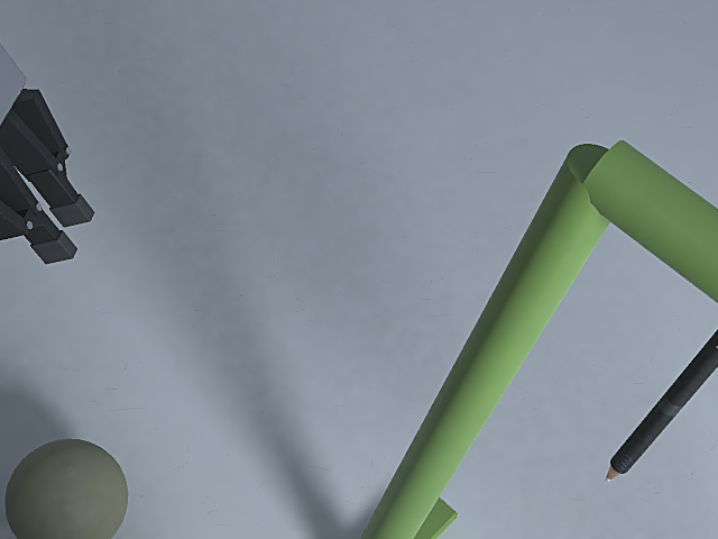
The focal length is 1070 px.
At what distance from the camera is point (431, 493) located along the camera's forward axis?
1.775 feet

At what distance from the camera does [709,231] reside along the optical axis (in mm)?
363

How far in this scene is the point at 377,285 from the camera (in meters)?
0.81

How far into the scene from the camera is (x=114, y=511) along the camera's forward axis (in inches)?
23.28

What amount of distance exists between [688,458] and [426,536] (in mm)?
226

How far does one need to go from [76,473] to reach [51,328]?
0.527 ft

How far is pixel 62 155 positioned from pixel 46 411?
0.16 m

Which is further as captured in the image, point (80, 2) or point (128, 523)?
point (80, 2)

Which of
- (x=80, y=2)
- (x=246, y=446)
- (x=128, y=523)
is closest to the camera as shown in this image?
(x=128, y=523)

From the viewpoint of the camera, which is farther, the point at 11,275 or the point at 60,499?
the point at 11,275

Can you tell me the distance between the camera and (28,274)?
73.9 cm

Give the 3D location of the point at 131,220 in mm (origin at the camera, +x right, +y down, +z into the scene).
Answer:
(-167, -36, 792)

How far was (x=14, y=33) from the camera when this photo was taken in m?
0.89

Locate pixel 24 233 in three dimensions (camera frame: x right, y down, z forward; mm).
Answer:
(-188, -20, 605)

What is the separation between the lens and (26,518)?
1.887 feet

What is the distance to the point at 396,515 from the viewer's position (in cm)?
56.3

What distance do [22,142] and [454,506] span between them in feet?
1.16

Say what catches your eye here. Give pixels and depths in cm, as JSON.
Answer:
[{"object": "pen", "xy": [678, 394], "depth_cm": 41.3}, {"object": "ball", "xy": [66, 493], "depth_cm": 57.4}]
